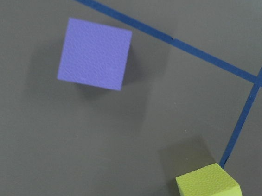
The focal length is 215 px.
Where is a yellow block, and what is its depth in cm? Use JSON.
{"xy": [208, 183], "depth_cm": 25.4}
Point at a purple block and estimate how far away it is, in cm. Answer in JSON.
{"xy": [95, 53], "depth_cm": 20.7}
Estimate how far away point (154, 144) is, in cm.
28.3
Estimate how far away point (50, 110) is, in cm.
26.5
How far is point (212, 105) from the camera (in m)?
0.289
